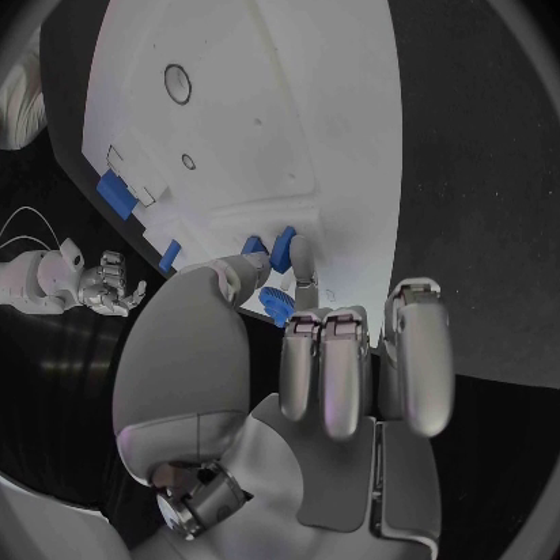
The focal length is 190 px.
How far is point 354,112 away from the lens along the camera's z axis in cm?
7.1

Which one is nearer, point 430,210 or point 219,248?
point 430,210

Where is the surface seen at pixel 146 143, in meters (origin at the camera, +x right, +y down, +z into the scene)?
(-0.118, -0.099, 0.121)

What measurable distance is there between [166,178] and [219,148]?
0.287 feet

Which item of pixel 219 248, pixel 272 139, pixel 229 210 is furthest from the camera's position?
pixel 219 248

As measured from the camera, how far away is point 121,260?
29.4cm

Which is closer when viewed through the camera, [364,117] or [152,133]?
[364,117]

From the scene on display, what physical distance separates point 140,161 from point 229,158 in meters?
0.104

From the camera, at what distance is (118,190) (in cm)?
16.9

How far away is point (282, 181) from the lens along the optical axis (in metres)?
0.109

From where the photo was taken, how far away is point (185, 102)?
0.084 metres

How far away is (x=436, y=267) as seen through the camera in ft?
0.375

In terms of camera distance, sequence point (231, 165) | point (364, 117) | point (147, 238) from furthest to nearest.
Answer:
1. point (147, 238)
2. point (231, 165)
3. point (364, 117)

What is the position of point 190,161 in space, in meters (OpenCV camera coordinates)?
(-0.067, -0.073, 0.119)

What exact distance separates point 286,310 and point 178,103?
206 mm

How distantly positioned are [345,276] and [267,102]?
0.129 meters

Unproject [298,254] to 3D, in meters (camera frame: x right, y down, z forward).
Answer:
(0.013, -0.014, 0.129)

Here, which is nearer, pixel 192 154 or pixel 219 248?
pixel 192 154

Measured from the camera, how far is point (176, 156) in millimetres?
120

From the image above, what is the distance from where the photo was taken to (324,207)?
11.9 cm

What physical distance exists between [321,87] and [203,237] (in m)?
0.183

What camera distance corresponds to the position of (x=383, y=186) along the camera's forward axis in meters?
0.093
